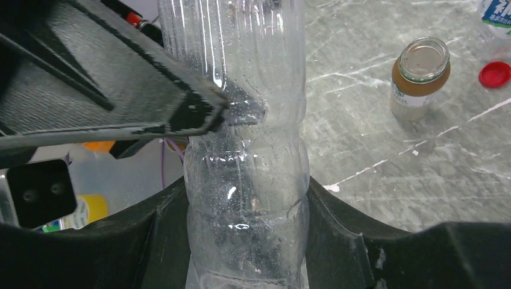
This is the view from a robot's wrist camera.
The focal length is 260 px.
Prompt: If the red cap located at (x=495, y=72) and the slim bottle located at (x=237, y=38) were packed into a tray keeping their left-to-right order from the photo, which end would the red cap located at (x=495, y=72) go in, left or right? Return JSON.
Response: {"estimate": "right"}

Prompt: If a gripper meant to grasp the rightmost of the slim bottle located at (x=237, y=38) or the red cap located at (x=495, y=72) in the image slipped onto the other one, which did it end up grasping? Return JSON.
Response: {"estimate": "the slim bottle"}

Prompt: Is the claim 'the slim bottle located at (x=237, y=38) is nearer the camera than the red cap located at (x=495, y=72)' false? Return JSON.
Response: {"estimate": "no"}

